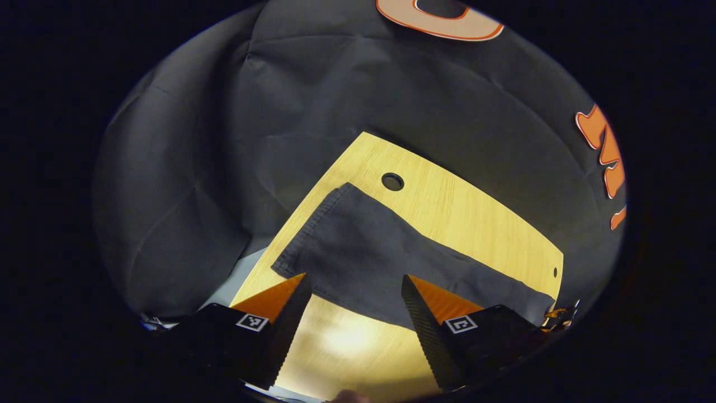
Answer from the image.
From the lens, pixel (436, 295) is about 10.2 centimeters away.
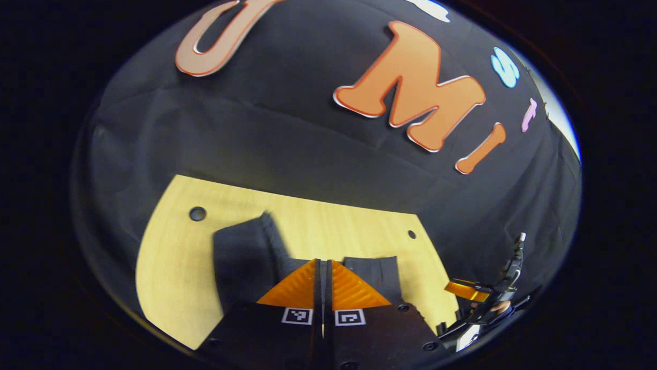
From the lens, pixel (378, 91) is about 30.9 centimeters away.
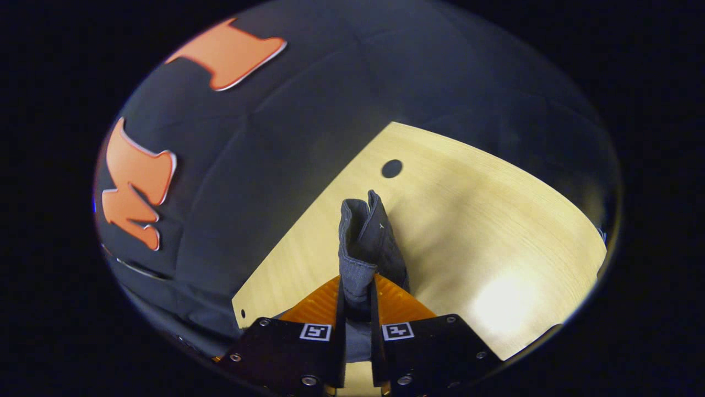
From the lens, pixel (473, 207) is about 24.2 centimeters away.
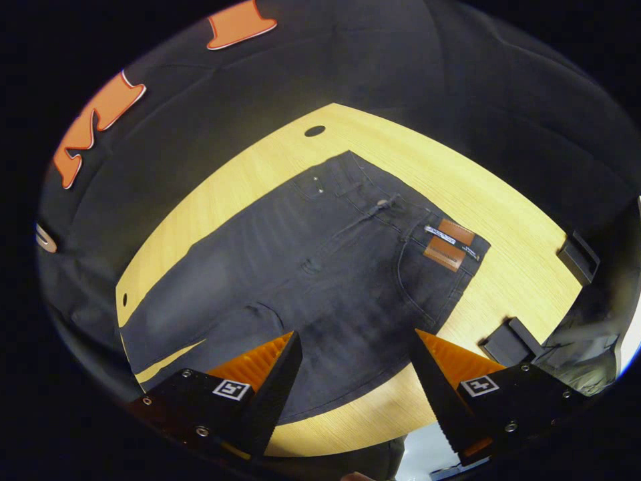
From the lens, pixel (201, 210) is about 49.5 centimeters away.
